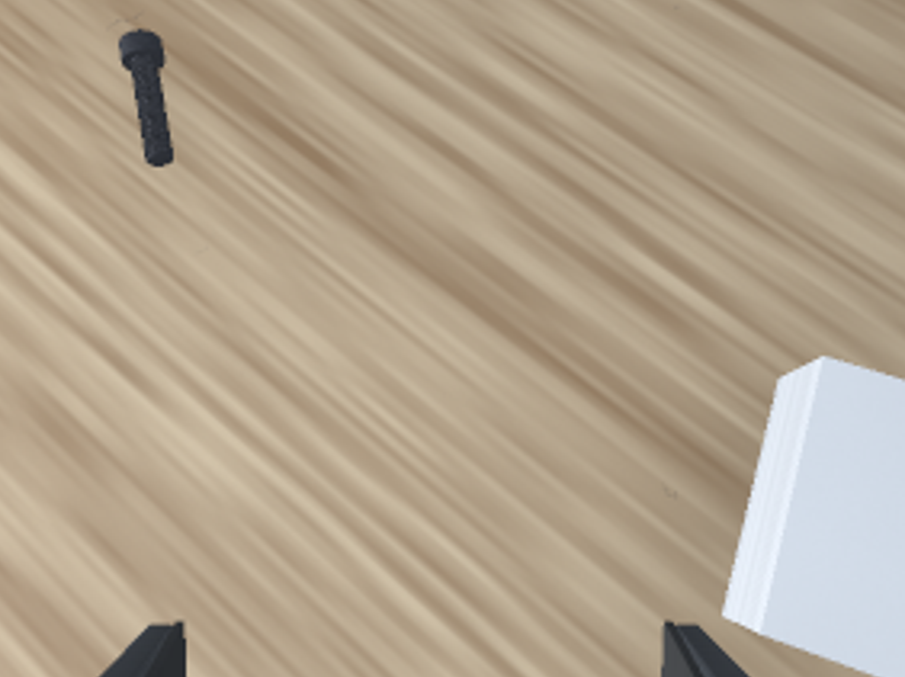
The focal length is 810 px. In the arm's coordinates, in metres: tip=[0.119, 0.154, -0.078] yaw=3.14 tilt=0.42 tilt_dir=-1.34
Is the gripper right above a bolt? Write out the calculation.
Bolt: pixel (149, 91)
Going straight down, the gripper lands at: (435, 640)
Gap right in the picture ≈ -0.061 m
Gap up in the picture ≈ 0.109 m
Picture right, in the arm's axes = (cos(yaw), sin(yaw)) = (cos(3.14), sin(3.14)) = (-1.000, 0.002)
Picture up, in the arm's axes = (-sin(yaw), cos(yaw)) = (-0.002, -1.000)
Move = gap right × picture right + gap up × picture up = -0.061 × (-1.000, 0.002) + 0.109 × (-0.002, -1.000) = (0.061, -0.109) m
Goal = tip + move = (0.119, 0.154) + (0.061, -0.109) = (0.180, 0.045) m
Length of the move = √(0.061² + (-0.109)²) = 0.125 m
Lined up (within 0.02 m)? 0.125 ≥ 0.02, so no
